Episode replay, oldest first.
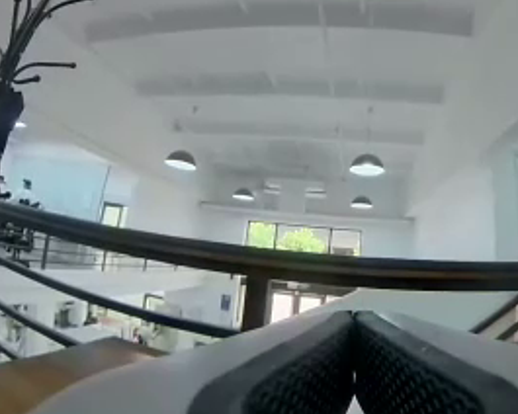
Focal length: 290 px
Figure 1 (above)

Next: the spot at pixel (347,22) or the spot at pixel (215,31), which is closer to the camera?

The spot at pixel (347,22)

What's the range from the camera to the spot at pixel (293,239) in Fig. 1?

About 26.5ft

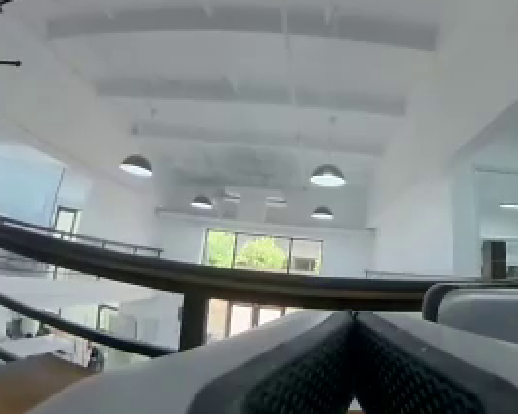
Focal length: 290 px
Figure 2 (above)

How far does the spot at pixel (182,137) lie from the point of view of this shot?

About 22.9ft

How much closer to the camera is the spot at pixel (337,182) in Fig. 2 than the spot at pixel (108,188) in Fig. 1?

10.0ft

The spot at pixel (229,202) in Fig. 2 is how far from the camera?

About 26.7ft

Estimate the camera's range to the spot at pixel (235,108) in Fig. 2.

About 19.4ft

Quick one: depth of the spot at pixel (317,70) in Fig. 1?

About 16.1ft

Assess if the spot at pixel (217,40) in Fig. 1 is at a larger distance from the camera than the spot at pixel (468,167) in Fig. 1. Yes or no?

Yes

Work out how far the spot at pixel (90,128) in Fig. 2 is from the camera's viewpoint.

About 21.6ft

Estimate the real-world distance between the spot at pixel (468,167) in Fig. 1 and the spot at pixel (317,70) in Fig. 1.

About 10.2ft

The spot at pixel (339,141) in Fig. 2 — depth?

About 21.6ft

